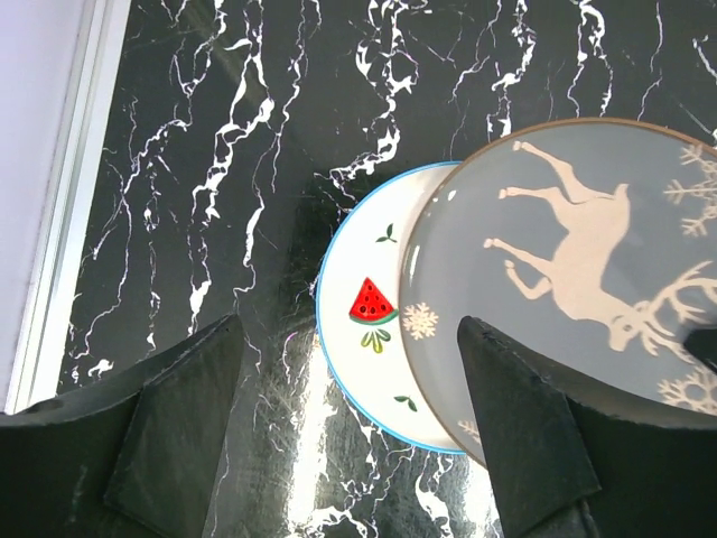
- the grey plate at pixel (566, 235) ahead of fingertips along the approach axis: 89 millimetres
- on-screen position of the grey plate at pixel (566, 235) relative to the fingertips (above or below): above
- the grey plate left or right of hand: right
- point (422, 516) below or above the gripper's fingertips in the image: below
